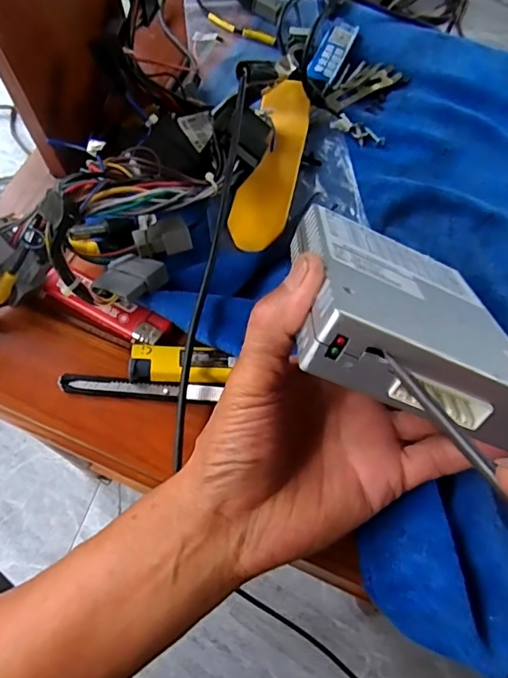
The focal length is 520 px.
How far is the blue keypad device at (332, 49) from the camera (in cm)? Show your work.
Opposite edges: (347, 23), (316, 80)
Actual span across the view ≈ 5.1 cm
Span in the image = √((347 - 316)² + (80 - 23)²) = 65 px
Depth = focal length × actual span / span in the image = 520 × 5.1 / 65 = 40.8 cm
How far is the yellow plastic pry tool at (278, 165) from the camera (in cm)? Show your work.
Opposite edges: (297, 80), (247, 252)
Actual span across the view ≈ 12.4 cm
Span in the image = √((297 - 247)² + (252 - 80)²) = 179 px
Depth = focal length × actual span / span in the image = 520 × 12.4 / 179 = 36.0 cm
